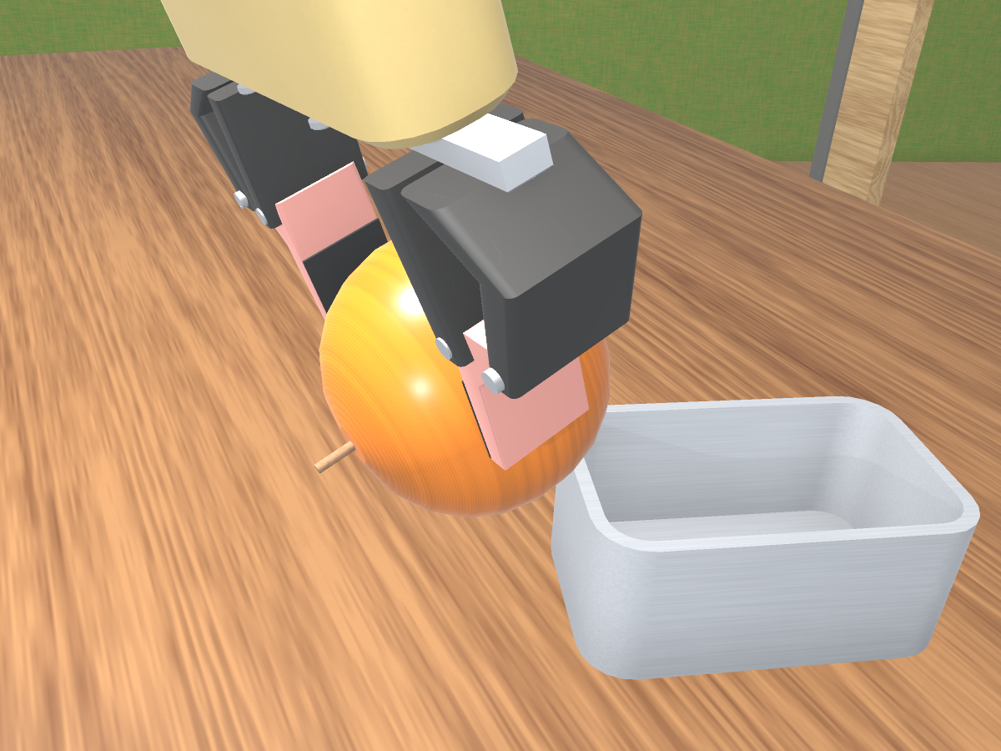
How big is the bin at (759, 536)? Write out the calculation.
True size ≈ 16.1 cm
Opposite edges: (551, 545), (974, 528)
Size in the image = √((974 − 551)² + (545 − 528)²) = 423 px
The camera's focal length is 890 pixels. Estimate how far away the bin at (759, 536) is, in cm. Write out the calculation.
Depth = focal length × true size / size in the image = 890 × 16.1 / 423 = 33.9 cm
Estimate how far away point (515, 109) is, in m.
0.154
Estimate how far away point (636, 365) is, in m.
0.543
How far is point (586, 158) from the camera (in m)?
0.140
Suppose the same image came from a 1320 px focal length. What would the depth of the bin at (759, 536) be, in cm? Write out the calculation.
Depth = focal length × true size / size in the image = 1320 × 16.1 / 423 = 50.2 cm
